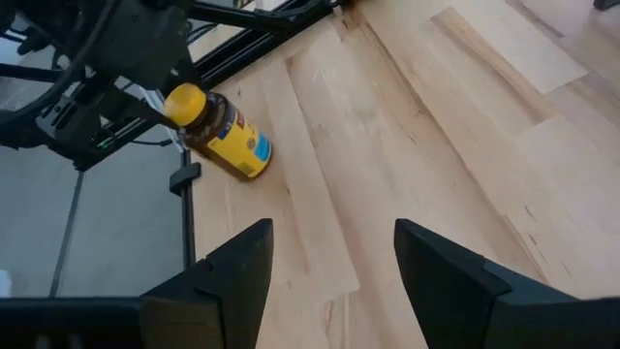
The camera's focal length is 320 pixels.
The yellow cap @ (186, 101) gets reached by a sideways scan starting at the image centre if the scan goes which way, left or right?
left

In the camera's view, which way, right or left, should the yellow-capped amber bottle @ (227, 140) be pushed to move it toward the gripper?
right

